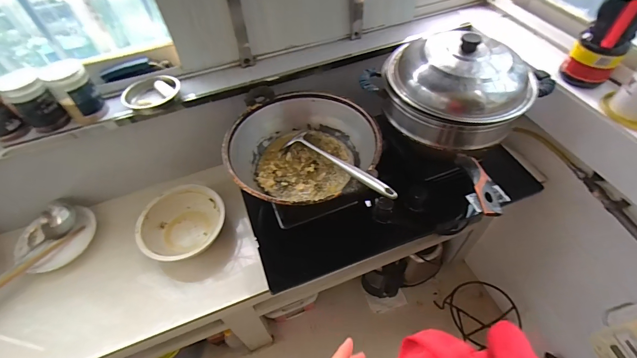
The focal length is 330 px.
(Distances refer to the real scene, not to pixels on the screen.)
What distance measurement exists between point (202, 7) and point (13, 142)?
0.547m

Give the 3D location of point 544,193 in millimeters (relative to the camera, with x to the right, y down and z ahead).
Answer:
(738, 49, 1081)

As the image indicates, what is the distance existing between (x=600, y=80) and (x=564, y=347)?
0.894m

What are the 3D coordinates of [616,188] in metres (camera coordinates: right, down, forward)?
(0.685, 0.022, 0.761)

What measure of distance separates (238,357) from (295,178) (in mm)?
906

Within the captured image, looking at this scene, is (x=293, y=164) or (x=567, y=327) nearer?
(x=293, y=164)

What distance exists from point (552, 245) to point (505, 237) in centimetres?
16.0

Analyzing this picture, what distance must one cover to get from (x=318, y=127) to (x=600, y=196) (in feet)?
2.333

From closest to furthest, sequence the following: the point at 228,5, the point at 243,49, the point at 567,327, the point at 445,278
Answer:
the point at 228,5 < the point at 243,49 < the point at 567,327 < the point at 445,278

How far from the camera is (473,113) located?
721mm

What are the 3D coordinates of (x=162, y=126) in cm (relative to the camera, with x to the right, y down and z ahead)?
(-46.6, -15.7, 98.7)

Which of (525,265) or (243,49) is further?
(525,265)

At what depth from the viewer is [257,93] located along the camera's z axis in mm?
851

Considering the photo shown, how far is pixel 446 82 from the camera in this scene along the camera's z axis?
0.672m

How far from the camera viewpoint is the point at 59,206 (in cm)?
90.6

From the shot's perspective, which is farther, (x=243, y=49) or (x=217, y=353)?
(x=217, y=353)

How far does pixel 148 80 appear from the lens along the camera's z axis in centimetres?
85.0

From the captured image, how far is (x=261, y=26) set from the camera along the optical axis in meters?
0.869

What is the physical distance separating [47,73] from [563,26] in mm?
1263

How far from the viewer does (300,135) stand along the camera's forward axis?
813 millimetres

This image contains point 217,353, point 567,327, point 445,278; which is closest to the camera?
point 567,327

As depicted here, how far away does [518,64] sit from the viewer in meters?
0.710

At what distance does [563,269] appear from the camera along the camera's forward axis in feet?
3.569
